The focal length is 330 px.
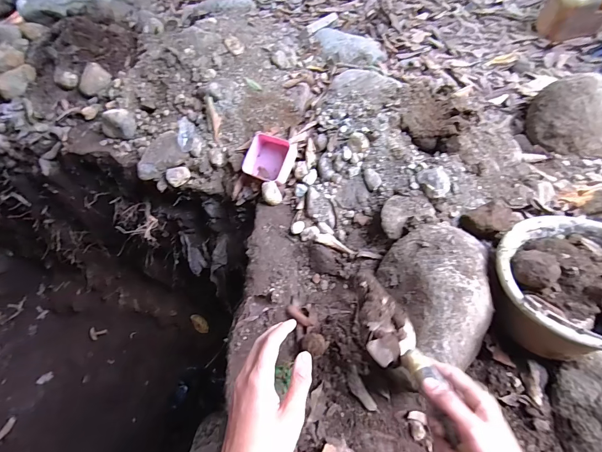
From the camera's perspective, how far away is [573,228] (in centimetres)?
61.9

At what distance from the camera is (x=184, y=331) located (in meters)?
1.52

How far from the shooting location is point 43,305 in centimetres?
162.3

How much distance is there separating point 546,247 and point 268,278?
530mm

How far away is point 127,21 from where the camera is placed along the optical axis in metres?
1.20

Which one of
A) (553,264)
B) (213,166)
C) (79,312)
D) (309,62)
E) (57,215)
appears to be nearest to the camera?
(553,264)

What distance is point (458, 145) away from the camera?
80.3cm

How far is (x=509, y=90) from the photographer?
1163mm

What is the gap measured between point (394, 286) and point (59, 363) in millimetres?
1604

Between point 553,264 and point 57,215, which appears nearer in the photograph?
point 553,264

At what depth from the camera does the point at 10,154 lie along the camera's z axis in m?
1.08

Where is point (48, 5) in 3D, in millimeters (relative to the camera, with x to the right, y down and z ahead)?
(-940, -823, 1175)

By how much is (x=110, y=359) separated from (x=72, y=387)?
0.557 feet

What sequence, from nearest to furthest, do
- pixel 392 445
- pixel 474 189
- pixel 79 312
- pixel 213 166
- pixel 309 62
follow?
pixel 392 445, pixel 474 189, pixel 213 166, pixel 309 62, pixel 79 312

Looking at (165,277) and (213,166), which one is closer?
(213,166)

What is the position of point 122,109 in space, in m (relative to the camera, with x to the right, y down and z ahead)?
(-0.547, -0.358, 0.989)

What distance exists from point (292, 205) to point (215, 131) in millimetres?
326

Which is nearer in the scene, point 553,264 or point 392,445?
point 553,264

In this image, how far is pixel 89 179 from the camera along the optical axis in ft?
3.67

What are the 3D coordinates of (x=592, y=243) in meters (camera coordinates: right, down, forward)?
(0.515, 0.029, 0.606)

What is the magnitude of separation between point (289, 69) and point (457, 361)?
3.038 ft

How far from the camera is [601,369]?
59.1 centimetres

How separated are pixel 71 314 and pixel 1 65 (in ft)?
3.60
